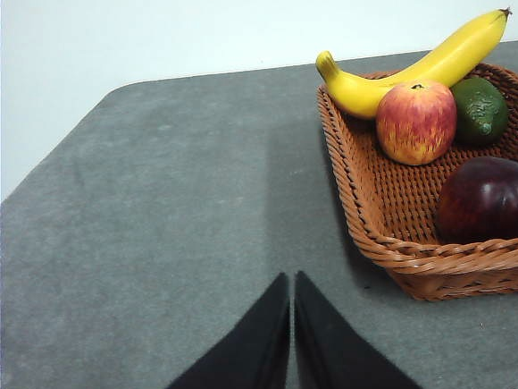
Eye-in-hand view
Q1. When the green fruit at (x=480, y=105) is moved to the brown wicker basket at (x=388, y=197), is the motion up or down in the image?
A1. Down.

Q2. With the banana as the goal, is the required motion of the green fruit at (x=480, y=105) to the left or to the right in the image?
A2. Left.

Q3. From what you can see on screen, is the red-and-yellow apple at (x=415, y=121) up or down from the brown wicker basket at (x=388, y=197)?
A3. Up.

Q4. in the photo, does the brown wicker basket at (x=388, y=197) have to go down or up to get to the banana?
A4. Up.

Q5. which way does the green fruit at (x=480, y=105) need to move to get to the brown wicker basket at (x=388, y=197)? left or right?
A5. Left.

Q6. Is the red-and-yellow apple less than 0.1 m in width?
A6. Yes.

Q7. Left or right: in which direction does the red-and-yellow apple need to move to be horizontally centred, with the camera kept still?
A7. Left.

